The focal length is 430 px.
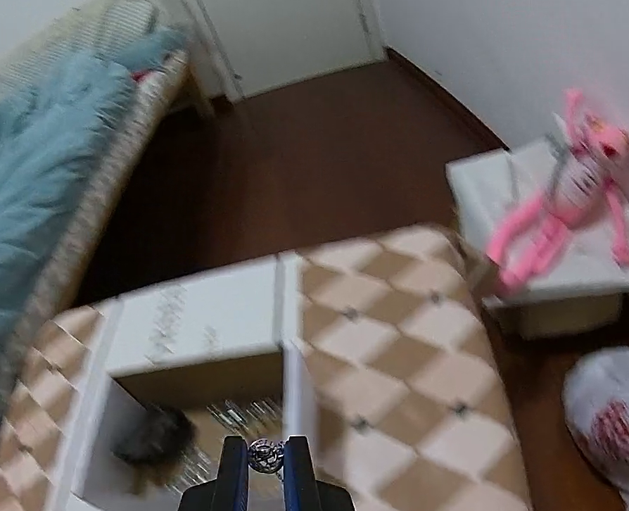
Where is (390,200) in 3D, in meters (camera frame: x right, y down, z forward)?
(0.236, -0.173, 1.330)

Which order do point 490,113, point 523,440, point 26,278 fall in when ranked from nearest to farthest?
point 26,278 → point 523,440 → point 490,113

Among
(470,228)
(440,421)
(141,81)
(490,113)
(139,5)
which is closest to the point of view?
(440,421)

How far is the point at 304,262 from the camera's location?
0.502 meters

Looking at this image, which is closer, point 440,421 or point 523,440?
point 440,421

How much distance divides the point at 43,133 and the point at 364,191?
3.286 feet

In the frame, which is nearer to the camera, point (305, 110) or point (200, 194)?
point (200, 194)

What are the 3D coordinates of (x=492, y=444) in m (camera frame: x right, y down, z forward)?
(0.141, 0.137, 0.290)

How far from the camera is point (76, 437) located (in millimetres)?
389

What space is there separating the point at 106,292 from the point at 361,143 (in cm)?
109.3

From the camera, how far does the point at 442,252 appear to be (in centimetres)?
46.0

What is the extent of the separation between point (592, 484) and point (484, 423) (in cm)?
52.2

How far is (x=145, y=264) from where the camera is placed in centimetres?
141.9

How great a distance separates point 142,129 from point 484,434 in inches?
51.69

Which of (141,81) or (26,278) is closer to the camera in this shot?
(26,278)

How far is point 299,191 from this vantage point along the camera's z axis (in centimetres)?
148.9

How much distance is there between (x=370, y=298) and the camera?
0.436 meters

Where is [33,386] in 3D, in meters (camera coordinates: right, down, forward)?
(-0.371, 0.160, 0.467)

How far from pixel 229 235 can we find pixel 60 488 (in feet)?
3.640

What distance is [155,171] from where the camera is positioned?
199.8cm

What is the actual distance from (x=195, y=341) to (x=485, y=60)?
1194mm

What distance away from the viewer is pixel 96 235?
885mm

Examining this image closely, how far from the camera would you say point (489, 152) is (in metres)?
1.414
